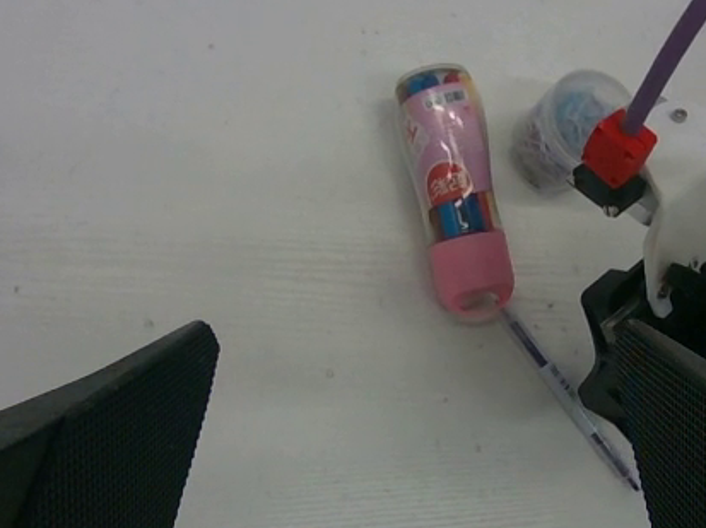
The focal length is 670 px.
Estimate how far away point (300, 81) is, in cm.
37.5
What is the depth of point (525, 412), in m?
0.38
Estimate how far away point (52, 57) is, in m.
0.34
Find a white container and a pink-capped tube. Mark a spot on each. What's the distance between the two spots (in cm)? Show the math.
White container: pixel (554, 132), depth ≈ 36.0 cm
Pink-capped tube: pixel (443, 125), depth ≈ 35.0 cm
Difference in the image plane ≈ 6.0 cm
Depth difference = 36.0 − 35.0 = 1.0 cm
Straight-line distance = √(difference in the image plane² + depth difference²) = √(6.0² + 1.0²) = 6.1 cm
